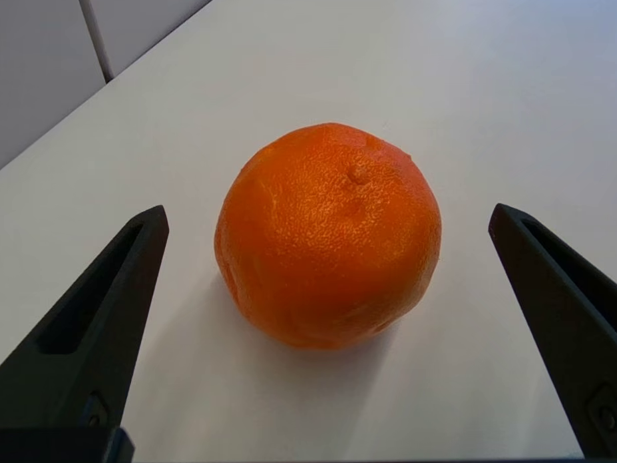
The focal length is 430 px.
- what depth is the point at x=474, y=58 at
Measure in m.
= 0.283
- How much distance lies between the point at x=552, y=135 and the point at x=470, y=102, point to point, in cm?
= 5.0
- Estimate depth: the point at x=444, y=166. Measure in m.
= 0.230
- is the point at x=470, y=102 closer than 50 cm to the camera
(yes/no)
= yes
